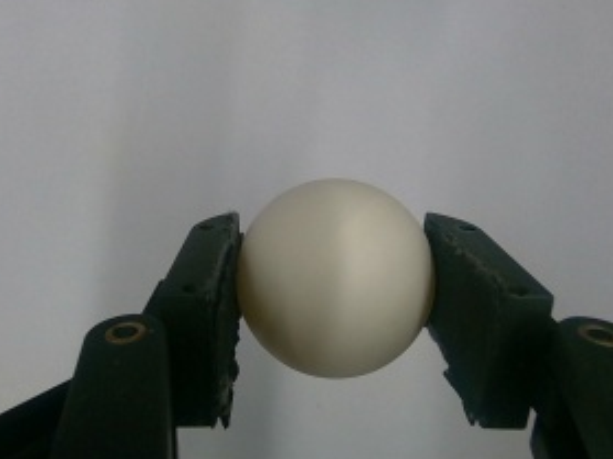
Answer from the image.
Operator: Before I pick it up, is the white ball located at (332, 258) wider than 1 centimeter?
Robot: Yes.
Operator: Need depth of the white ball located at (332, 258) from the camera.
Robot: 7.3 centimeters.
